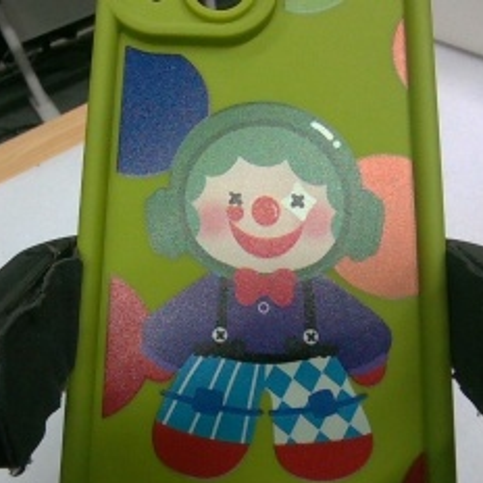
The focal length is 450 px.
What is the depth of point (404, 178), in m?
0.09
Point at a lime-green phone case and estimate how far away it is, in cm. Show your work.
Location: (259, 390)
Edges: (80, 249), (442, 249)
Size in the image = 442 - 80 = 362 px
Real size ≈ 6.6 cm
Depth = focal length * real size / size in the image = 450 * 6.6 / 362 = 8.2 cm
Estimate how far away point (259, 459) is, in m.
0.08
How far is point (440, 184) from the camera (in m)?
0.08
